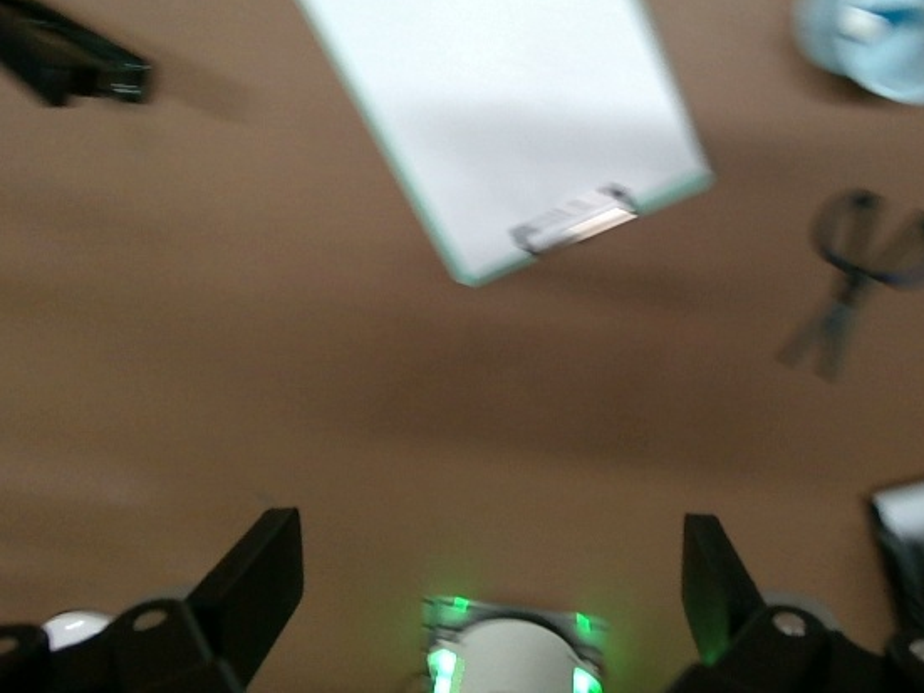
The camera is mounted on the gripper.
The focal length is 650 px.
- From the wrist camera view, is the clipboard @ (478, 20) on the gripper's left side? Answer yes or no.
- Yes
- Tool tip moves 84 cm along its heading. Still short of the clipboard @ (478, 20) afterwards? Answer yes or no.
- No
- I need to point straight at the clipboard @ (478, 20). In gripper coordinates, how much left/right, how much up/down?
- Left 3.2 cm, up 22.3 cm
